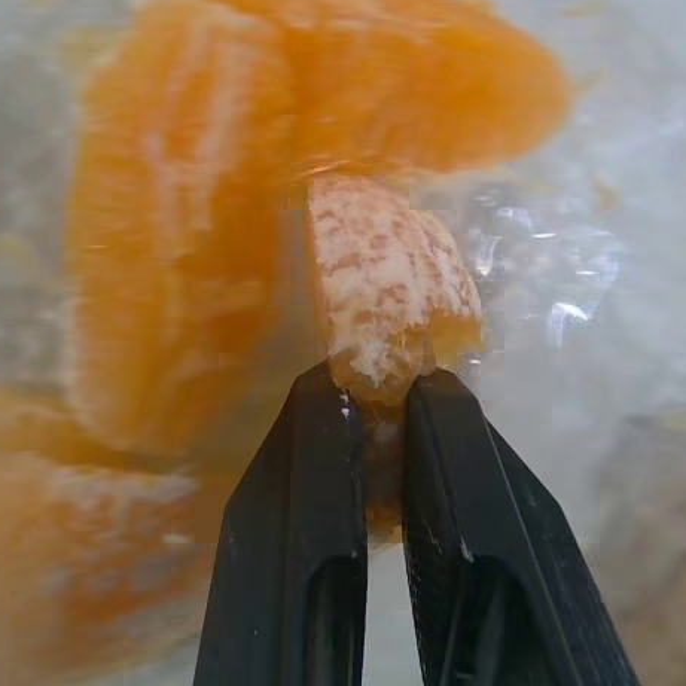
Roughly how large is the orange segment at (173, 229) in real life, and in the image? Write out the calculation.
Physical size ~ 6.4 cm
Edges: (148, 450), (201, 0)
Size in the image = sqrt((201 - 148)**2 + (450 - 0)**2) = 453 px
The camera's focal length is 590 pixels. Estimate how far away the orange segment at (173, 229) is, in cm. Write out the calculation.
Depth = focal length * physical size / size in the image = 590 * 6.4 / 453 = 8.3 cm
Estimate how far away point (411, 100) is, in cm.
9.2
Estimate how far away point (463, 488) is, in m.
0.066
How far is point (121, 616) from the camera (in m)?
0.082
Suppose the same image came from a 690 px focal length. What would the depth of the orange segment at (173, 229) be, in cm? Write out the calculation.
Depth = focal length * physical size / size in the image = 690 * 6.4 / 453 = 9.7 cm
